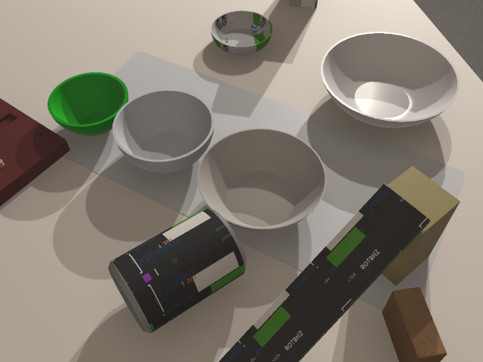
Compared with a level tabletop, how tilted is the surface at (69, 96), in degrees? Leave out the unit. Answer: 62
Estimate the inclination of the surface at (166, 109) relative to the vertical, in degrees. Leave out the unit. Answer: 27
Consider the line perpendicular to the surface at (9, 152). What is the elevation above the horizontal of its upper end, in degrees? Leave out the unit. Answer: 90
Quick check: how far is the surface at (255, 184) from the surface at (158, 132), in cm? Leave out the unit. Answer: 14.3
